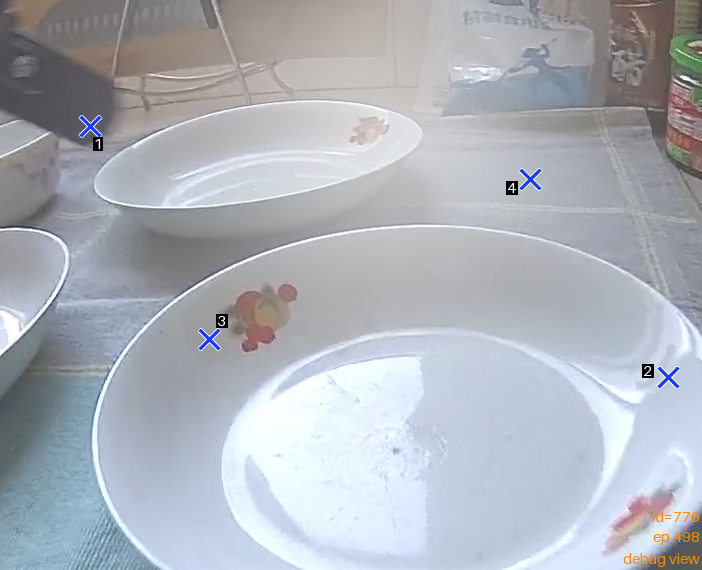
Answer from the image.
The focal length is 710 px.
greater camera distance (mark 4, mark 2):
Mark 4.
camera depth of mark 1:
16.4 cm.
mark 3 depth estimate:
24.2 cm.
